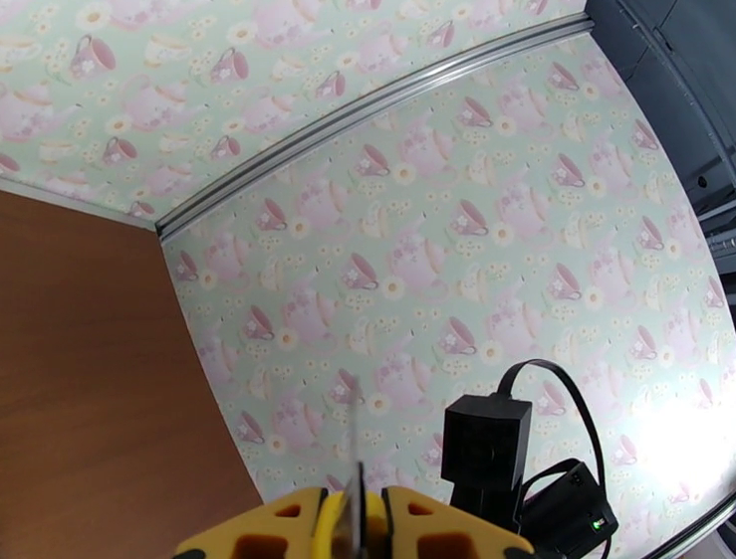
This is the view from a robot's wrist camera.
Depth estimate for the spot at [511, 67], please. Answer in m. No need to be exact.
0.68 m
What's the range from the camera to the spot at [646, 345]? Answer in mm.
598 mm
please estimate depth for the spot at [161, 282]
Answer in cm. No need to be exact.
64 cm
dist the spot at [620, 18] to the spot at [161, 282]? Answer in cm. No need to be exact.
326 cm
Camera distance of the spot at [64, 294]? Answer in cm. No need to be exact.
41 cm
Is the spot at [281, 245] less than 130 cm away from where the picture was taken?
yes
